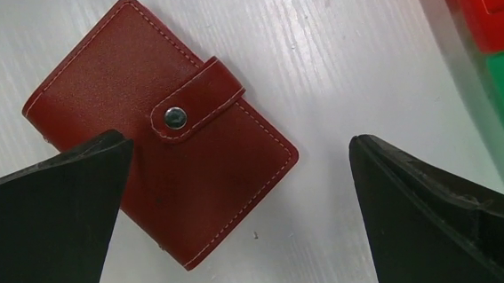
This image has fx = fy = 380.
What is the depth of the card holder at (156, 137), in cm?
16.5
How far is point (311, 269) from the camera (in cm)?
18.8
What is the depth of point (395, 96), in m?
0.18
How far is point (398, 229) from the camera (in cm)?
10.4
